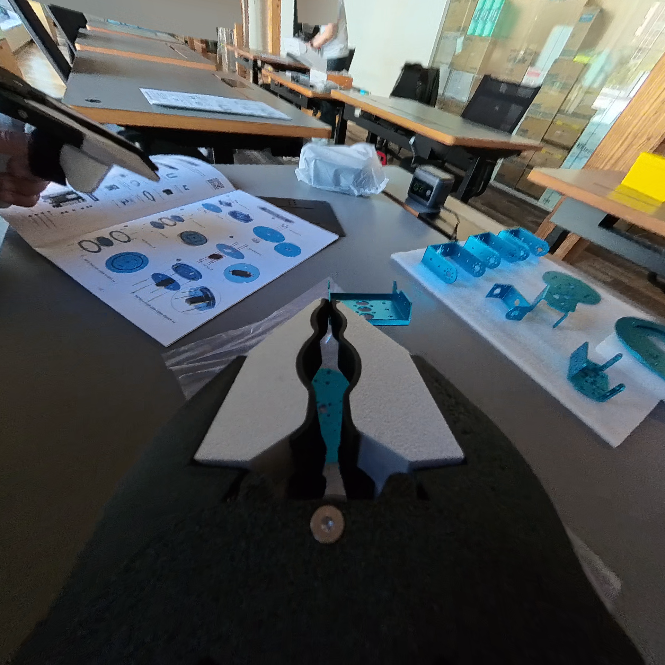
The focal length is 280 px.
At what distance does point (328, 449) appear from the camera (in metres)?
0.198

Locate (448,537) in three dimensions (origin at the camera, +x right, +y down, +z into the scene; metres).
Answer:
(0.020, 0.035, 0.048)

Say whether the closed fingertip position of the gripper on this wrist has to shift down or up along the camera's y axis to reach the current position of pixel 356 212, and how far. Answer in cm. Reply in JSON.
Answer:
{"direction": "up", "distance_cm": 20.0}

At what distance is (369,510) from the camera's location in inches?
2.04

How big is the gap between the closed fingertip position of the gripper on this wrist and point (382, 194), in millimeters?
534

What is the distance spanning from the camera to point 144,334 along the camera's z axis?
0.245 metres

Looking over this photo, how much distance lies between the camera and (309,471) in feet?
0.613

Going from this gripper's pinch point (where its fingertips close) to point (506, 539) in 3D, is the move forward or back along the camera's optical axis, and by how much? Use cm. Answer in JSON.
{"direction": "back", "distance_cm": 10.1}

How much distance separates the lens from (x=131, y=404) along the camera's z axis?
0.201 metres

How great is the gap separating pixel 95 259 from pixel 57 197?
11.9 centimetres

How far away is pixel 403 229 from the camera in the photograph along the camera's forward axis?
0.484 metres

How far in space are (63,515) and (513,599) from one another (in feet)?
0.706

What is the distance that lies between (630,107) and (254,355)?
273.0 centimetres

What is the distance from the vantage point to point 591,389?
273 millimetres

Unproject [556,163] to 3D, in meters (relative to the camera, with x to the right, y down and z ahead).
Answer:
(2.618, -1.971, 3.257)

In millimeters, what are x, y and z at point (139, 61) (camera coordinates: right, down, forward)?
(-963, -1349, 1388)

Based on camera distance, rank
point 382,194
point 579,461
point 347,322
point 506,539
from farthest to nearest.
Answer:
point 382,194 > point 579,461 > point 347,322 > point 506,539

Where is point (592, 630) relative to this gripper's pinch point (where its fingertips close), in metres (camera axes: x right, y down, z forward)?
(0.039, 0.059, -0.111)

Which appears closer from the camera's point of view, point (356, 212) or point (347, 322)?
point (347, 322)

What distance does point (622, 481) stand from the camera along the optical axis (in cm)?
21.7

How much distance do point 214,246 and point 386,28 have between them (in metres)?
6.553

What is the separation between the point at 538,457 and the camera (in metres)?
0.221

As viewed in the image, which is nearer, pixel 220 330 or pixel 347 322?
pixel 347 322

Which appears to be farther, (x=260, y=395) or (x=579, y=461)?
(x=579, y=461)

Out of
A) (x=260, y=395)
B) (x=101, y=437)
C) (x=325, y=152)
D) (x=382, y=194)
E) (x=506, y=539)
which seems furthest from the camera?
(x=382, y=194)

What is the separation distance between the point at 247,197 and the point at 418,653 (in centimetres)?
52.5

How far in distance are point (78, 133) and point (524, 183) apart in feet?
15.019
